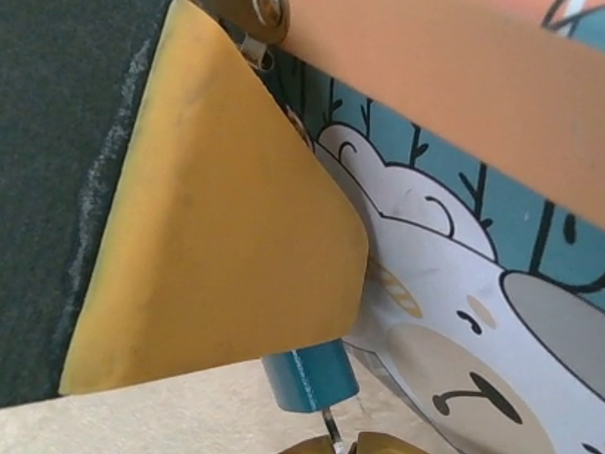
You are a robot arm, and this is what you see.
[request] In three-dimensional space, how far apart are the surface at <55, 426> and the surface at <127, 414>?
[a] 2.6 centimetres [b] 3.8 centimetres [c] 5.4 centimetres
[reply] a
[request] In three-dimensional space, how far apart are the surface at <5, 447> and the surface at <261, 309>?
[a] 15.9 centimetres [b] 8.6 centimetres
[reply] a
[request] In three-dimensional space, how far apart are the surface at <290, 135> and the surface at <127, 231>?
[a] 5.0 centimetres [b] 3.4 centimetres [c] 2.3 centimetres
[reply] c
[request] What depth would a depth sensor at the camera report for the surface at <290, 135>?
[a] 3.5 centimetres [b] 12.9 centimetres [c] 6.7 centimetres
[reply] c
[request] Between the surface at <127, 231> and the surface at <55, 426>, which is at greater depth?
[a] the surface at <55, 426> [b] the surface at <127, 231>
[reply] a
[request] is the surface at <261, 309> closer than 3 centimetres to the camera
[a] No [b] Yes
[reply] a
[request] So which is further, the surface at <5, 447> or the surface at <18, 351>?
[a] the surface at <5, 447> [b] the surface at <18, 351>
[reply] a
